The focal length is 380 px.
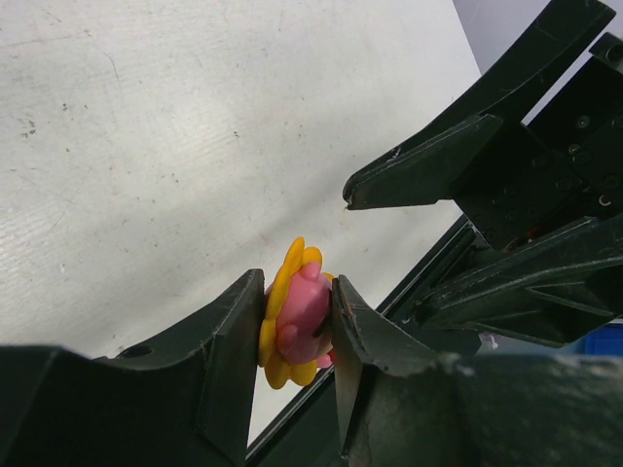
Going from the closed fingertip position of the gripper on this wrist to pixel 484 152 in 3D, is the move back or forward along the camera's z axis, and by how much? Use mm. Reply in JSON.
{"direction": "forward", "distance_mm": 25}

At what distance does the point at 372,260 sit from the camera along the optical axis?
0.40 m

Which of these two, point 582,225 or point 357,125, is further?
point 357,125

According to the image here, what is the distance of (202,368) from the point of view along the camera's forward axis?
0.04 metres

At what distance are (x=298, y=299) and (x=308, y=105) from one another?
0.30 metres

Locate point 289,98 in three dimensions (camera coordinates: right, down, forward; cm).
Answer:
(-1.9, -13.2, 36.3)

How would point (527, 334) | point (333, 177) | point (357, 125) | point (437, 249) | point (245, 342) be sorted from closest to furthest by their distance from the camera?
point (245, 342) → point (527, 334) → point (333, 177) → point (357, 125) → point (437, 249)

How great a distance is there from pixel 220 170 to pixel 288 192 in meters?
0.07

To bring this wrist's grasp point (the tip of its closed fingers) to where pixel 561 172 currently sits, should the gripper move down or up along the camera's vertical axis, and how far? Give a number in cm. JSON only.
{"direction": "up", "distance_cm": 4.5}

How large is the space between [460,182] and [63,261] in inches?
9.17

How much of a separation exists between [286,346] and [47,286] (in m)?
0.21

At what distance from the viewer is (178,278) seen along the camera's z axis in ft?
0.90

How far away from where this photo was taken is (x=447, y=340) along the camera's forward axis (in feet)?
1.53

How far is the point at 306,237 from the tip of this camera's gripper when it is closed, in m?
0.20

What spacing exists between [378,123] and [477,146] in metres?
0.29

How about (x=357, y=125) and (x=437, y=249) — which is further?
(x=437, y=249)

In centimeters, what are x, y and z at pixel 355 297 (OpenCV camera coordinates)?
(1.4, 1.9, 12.0)

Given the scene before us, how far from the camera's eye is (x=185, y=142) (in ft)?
0.96

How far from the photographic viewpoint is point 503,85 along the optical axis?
0.16 meters

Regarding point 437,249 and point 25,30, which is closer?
point 25,30

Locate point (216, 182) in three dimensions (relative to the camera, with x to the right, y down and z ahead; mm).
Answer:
(-74, -44, 303)

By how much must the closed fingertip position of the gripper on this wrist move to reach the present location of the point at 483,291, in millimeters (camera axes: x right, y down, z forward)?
(62, 0, -25)

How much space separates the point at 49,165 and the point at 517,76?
25.9 centimetres

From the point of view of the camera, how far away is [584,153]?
0.519 feet

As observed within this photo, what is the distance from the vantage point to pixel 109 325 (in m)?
0.24

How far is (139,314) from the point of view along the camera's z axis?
0.837 feet

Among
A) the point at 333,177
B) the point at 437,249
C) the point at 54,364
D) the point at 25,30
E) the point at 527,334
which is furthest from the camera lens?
the point at 437,249
